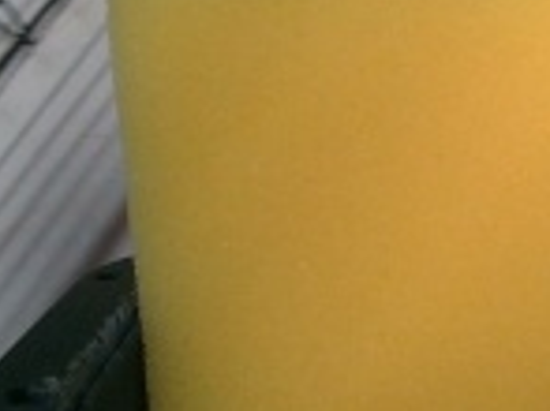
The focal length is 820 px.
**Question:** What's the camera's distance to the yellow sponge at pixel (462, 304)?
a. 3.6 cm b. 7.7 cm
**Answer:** b

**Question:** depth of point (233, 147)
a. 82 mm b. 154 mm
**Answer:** a

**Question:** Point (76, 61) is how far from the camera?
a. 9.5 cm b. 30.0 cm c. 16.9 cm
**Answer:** c

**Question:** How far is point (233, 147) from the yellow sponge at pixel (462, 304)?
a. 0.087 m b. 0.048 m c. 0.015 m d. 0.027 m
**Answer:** d

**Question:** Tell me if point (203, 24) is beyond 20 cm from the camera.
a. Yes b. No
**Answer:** b

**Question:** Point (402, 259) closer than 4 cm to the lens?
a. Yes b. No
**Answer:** b

